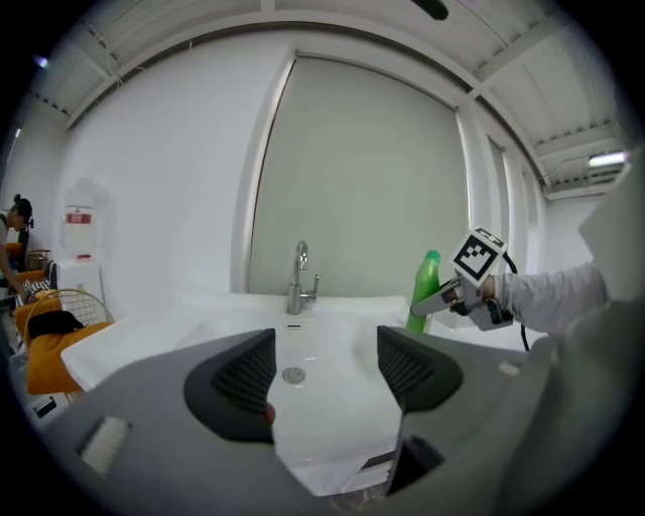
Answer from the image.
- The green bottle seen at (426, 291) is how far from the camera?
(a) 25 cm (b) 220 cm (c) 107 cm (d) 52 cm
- a
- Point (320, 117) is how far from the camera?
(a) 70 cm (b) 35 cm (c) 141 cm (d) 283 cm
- a
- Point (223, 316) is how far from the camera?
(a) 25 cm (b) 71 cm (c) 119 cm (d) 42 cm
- d
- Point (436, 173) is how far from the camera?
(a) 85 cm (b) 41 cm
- a
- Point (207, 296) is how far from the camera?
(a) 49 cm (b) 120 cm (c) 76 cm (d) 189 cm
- a
